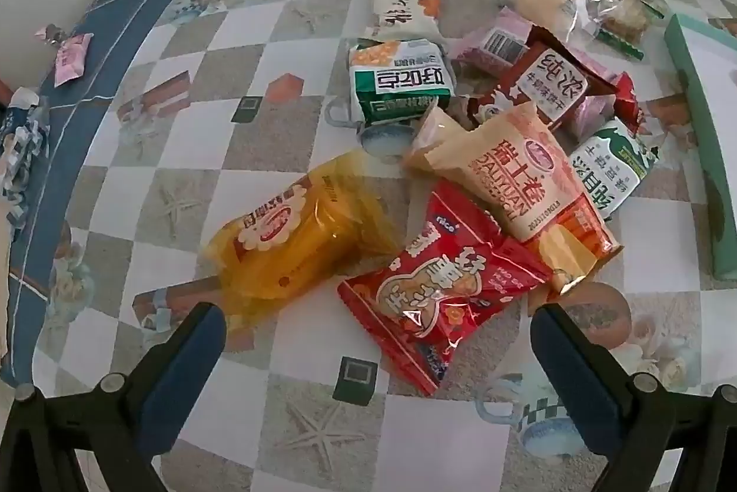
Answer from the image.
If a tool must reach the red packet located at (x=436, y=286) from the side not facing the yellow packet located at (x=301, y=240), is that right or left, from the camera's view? right
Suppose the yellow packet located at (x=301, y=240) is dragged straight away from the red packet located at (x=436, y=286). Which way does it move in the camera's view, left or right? left
